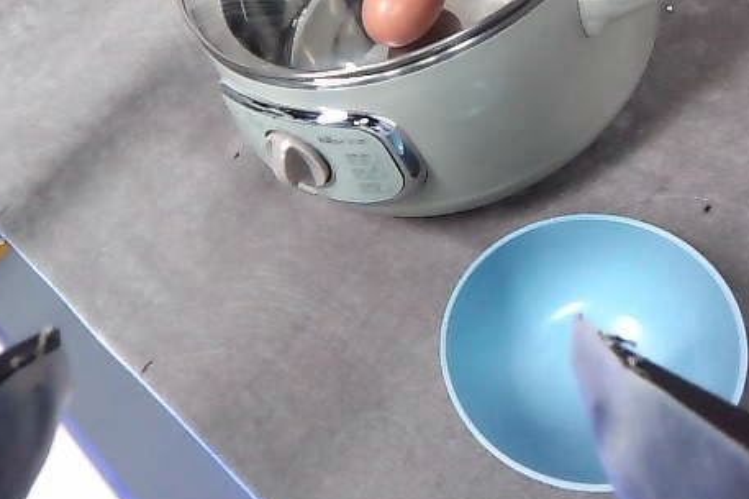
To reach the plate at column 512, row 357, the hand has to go right.
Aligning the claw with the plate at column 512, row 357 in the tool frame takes 0.088m to the right and 0.122m down.
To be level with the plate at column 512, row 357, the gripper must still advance 0.188m.
